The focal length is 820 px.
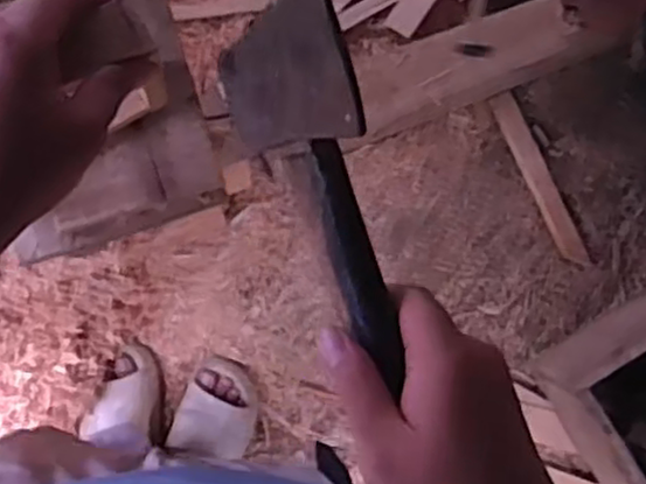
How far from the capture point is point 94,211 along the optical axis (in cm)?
58.8

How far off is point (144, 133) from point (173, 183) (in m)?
0.041

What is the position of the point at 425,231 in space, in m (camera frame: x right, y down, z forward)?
(0.174, -0.018, 1.377)

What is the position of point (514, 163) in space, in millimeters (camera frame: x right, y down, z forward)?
(328, -134, 1385)

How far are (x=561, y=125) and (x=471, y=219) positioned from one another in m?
0.241

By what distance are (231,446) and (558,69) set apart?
32.84 inches

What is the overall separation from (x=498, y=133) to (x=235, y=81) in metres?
1.046

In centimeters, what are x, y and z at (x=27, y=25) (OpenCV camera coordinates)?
(-13.6, -10.1, 39.2)

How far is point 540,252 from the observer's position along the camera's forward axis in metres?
1.381

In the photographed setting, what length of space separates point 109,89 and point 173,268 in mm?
877

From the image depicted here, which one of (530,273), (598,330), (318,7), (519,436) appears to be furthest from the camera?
(530,273)

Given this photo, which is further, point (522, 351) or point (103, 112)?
point (522, 351)

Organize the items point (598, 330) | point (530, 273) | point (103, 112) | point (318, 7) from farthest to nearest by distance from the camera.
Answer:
point (530, 273), point (598, 330), point (103, 112), point (318, 7)

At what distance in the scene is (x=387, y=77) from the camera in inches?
50.62

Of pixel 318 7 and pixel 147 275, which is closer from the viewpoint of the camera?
pixel 318 7

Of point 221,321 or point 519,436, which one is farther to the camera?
point 221,321

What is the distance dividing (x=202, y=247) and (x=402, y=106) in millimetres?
386

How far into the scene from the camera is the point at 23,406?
122.1 centimetres

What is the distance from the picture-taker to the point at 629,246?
4.553ft

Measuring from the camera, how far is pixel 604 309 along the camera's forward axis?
1.367 m

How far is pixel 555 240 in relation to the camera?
1380 mm

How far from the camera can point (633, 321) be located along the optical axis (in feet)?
3.904

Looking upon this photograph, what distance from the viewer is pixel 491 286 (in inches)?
53.63
